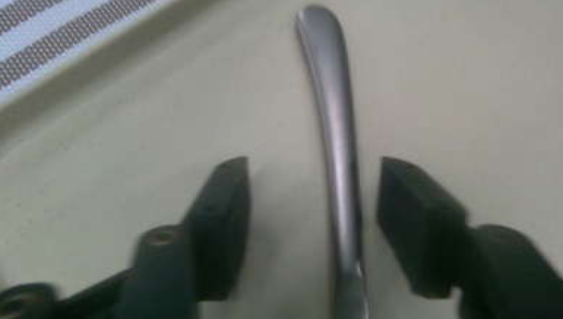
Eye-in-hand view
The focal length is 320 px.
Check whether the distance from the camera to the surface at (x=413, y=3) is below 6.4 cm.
No

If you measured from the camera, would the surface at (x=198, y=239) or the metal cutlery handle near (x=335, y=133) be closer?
surface at (x=198, y=239)

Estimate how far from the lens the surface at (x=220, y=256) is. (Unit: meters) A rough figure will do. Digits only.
0.07

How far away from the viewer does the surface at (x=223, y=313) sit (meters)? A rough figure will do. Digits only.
0.10

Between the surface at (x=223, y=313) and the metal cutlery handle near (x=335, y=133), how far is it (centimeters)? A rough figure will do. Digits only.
8

